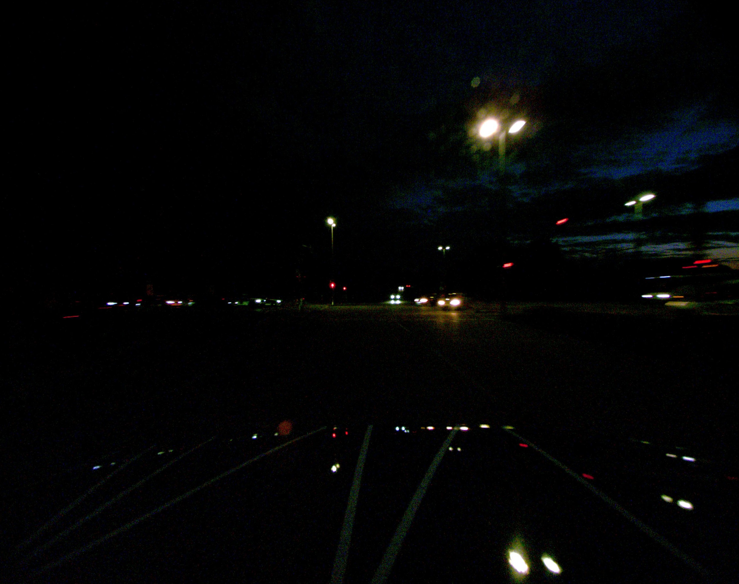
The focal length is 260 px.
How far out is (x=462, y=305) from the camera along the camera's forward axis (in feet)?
73.0

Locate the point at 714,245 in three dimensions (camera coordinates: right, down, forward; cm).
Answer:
(2133, -308, 1611)

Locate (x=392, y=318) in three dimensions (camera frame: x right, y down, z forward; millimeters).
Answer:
(1359, 1474, 16272)

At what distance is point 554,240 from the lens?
171 feet

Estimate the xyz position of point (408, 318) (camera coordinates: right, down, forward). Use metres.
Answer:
(2.34, 1.46, 16.21)

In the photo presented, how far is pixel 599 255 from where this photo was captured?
33272 mm

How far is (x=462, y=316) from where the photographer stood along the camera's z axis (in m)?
16.6

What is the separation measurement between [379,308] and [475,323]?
49.4ft

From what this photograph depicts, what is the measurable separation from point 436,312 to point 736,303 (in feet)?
44.8

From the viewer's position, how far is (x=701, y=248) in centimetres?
1648

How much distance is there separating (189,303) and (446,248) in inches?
1672

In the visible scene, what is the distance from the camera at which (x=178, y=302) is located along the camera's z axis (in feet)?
88.6

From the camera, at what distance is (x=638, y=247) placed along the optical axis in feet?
92.3

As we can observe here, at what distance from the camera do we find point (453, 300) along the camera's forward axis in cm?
2246

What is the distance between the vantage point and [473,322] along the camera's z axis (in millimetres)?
13652
